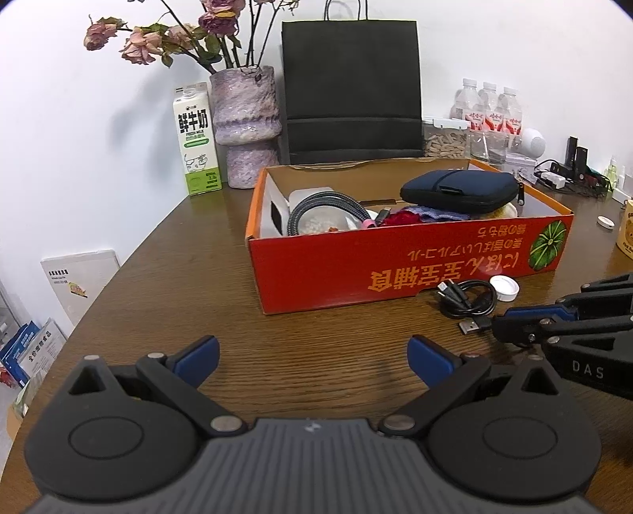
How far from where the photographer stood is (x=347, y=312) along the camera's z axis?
9.41 inches

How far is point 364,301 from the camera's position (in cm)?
24.3

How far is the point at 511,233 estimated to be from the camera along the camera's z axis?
22.0 cm

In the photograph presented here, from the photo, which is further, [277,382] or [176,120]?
[176,120]

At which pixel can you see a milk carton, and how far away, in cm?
[196,140], 52.2 cm

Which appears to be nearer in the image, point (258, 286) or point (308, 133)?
point (258, 286)

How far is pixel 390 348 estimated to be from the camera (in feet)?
0.662

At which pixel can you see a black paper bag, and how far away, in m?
(351, 87), 0.467 m

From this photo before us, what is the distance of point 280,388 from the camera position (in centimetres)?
18.1

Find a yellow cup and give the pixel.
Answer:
[627, 233]

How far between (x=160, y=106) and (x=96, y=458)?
0.744 meters

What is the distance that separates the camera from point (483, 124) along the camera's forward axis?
1.763 ft

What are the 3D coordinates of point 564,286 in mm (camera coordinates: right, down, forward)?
(271, 23, 233)

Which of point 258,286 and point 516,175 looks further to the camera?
point 516,175

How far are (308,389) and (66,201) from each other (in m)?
0.951

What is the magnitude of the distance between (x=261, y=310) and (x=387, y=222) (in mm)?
155

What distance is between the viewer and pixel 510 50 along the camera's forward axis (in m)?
0.471

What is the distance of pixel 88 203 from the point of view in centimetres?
67.5

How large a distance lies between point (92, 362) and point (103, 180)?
812mm

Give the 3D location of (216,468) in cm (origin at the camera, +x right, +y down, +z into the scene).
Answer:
(-1.8, 3.8, 4.3)
